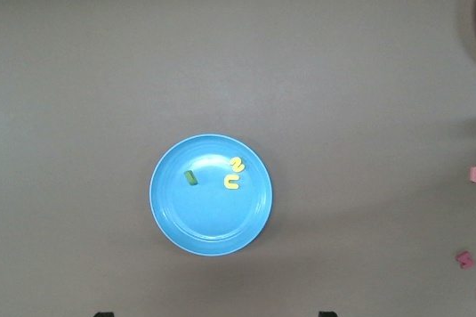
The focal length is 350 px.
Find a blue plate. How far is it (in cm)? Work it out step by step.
Pixel: (212, 218)
Edges: (149, 195), (271, 195)
Apparent span = 271 − 149 = 122 px
True span ≈ 19.6 cm
Distance from the camera = focal length × true span / apparent span = 350 × 19.6 / 122 = 56.2 cm
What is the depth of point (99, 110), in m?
0.566
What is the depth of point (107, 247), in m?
0.592
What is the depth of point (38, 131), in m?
0.572
